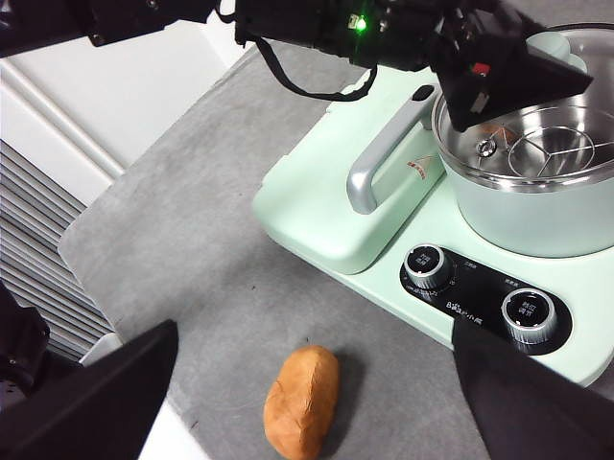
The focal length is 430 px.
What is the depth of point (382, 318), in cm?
42.4
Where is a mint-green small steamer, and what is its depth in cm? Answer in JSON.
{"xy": [537, 211], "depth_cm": 28.9}
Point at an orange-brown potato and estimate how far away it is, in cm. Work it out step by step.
Location: (302, 401)
Endpoints: (270, 390), (334, 414)
Size in the image = √((334 - 270)² + (414 - 390)²) = 68 px
Real size ≈ 6.0 cm
Depth = focal length × real size / size in the image = 430 × 6.0 / 68 = 37.9 cm
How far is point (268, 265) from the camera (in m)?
0.535
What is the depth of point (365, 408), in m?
0.380
